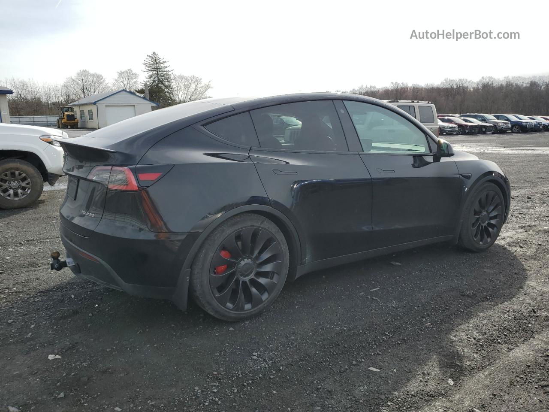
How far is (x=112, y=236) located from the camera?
288 centimetres

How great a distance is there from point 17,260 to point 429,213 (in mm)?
4177

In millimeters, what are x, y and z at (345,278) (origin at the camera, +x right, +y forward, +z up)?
(660, 4133, -676)

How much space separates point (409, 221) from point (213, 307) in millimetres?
2043

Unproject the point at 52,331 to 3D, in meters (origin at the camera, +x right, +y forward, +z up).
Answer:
(-1.57, 3.13, -0.88)

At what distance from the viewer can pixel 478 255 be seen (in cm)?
476

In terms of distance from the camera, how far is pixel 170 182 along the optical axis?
113 inches

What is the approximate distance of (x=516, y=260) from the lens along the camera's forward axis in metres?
4.64

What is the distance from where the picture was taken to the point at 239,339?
3.04 m

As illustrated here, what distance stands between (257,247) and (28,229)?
398 centimetres

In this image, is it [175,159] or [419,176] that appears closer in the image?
[175,159]

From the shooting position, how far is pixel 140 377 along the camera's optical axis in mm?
2602

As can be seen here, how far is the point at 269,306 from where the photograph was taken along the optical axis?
3408 millimetres

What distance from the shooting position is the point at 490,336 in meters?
3.05

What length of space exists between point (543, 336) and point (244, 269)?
83.3 inches

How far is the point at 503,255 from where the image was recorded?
15.8 feet

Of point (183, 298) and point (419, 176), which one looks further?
point (419, 176)

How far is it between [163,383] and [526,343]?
2.35m

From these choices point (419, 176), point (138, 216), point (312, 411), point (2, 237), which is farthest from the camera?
point (2, 237)

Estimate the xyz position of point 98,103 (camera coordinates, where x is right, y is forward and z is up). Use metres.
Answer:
(-20.04, 50.75, 11.67)

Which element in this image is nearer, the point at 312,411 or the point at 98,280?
the point at 312,411

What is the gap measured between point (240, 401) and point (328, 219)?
1638mm

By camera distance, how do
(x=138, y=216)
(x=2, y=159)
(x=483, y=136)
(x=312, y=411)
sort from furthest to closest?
(x=483, y=136) > (x=2, y=159) > (x=138, y=216) > (x=312, y=411)
